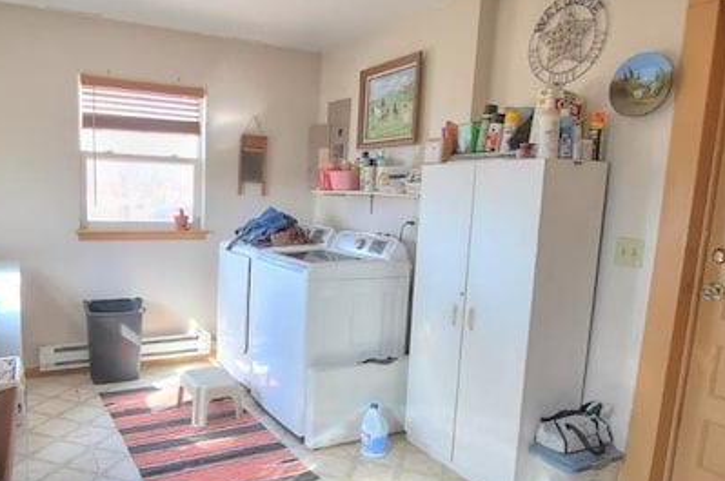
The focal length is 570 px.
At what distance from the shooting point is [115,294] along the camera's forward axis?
3.70 m

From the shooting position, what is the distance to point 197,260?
157 inches

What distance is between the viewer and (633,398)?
2.41 metres

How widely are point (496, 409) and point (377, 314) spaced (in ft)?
2.78

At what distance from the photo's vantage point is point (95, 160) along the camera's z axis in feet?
11.9

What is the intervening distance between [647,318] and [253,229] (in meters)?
2.24

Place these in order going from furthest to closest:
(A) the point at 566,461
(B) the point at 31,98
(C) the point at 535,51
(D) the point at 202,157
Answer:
(D) the point at 202,157 → (B) the point at 31,98 → (C) the point at 535,51 → (A) the point at 566,461

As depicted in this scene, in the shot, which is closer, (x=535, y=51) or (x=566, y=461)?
(x=566, y=461)

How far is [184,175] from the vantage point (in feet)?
13.0

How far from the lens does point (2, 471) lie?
2021 millimetres

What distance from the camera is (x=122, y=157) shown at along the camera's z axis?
3.70 metres

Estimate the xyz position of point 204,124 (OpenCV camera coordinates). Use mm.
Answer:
(-1122, -813, 3957)

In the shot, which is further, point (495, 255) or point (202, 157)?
point (202, 157)

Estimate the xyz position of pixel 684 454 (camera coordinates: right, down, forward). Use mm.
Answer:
(1262, 858, 2364)

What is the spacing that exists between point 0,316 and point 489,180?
2.60 metres

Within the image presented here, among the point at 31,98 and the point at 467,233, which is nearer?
the point at 467,233

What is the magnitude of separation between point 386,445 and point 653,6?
2213 millimetres

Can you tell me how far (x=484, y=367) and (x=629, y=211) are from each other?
0.86 meters

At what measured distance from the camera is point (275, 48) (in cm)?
417

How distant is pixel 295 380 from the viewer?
9.47 feet

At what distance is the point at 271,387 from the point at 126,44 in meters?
2.39

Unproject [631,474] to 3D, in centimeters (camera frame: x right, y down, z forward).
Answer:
(108, 96, 238)

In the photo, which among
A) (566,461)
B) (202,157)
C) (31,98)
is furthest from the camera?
(202,157)
